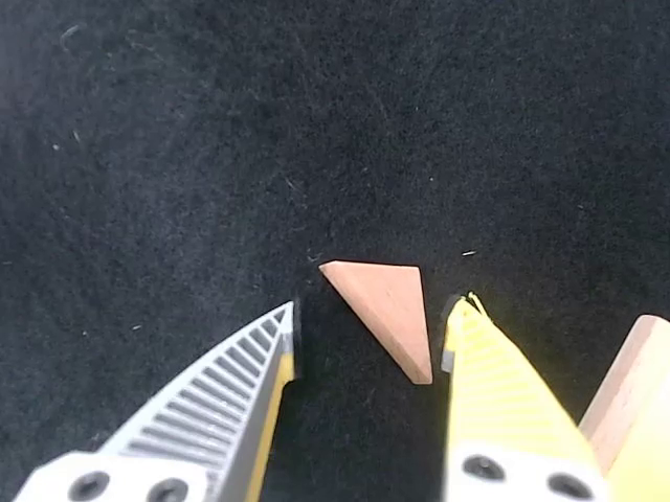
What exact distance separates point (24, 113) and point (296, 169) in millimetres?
97

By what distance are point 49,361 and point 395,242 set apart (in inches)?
4.89

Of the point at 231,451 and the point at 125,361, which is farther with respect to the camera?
the point at 125,361

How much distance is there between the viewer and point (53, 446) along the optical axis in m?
0.158

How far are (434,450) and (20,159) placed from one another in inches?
6.83

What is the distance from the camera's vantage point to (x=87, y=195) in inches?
6.46

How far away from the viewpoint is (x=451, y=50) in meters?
0.170

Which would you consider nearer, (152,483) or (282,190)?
(152,483)

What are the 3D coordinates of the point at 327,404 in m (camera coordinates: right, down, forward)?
(-0.002, 0.051, 0.159)

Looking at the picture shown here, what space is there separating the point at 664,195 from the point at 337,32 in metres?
0.128

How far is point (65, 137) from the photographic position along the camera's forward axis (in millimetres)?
165

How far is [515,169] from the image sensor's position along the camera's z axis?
166mm

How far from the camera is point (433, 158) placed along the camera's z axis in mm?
166

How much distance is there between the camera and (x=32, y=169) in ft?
0.540

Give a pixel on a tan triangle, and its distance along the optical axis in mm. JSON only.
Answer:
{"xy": [389, 302], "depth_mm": 160}

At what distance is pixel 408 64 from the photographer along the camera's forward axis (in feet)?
0.555

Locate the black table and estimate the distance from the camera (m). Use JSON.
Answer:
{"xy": [156, 126], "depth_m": 0.166}

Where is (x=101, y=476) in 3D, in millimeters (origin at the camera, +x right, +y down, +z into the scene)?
(-36, 35, 74)
